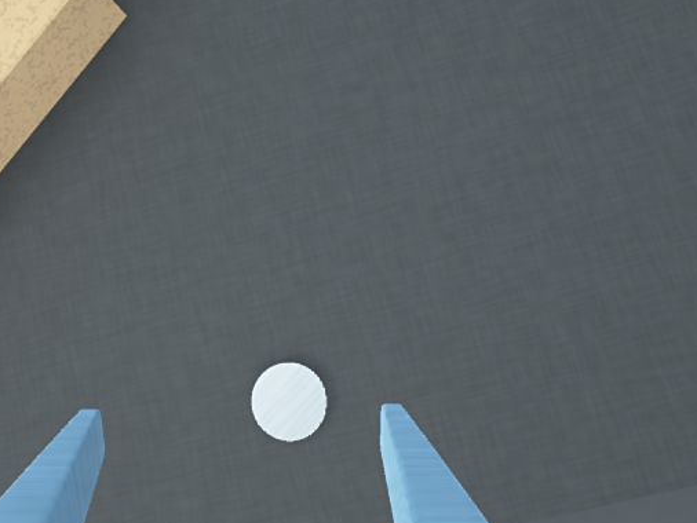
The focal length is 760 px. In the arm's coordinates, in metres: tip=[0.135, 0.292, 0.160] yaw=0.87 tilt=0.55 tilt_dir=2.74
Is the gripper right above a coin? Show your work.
Coin: pixel (289, 401)
Spot straight below the gripper: (302, 401)
Gap right in the picture ≈ -0.004 m
Gap up in the picture ≈ 0.000 m
Picture right, in the arm's axes = (cos(yaw), sin(yaw)) = (cos(0.87), sin(0.87)) = (0.645, 0.764)
Picture up, in the arm's axes = (-sin(yaw), cos(yaw)) = (-0.764, 0.645)
Move = gap right × picture right + gap up × picture up = -0.004 × (0.645, 0.764) + 0.000 × (-0.764, 0.645) = (-0.003, -0.003) m
New position = tip + move = (0.135, 0.292) + (-0.003, -0.003) = (0.132, 0.289) m
Length of the move = √((-0.003)² + (-0.003)²) = 0.004 m
Lined up (within 0.02 m)? 0.004 < 0.02, so yes
